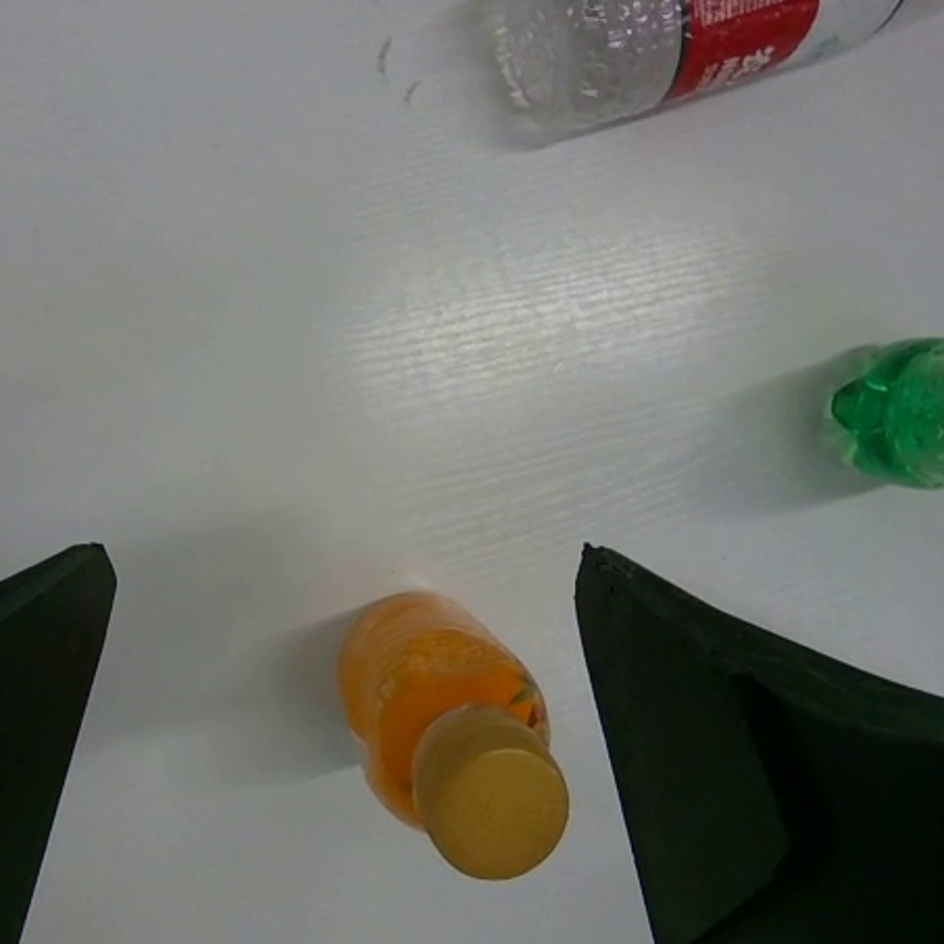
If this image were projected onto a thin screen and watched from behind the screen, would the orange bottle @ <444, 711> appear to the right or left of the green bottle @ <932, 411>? Right.
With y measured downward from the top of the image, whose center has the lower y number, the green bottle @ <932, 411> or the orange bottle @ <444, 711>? The green bottle.
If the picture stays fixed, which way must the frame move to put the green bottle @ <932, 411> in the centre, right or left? Right.
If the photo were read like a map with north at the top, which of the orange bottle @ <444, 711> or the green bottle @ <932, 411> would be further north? The green bottle.
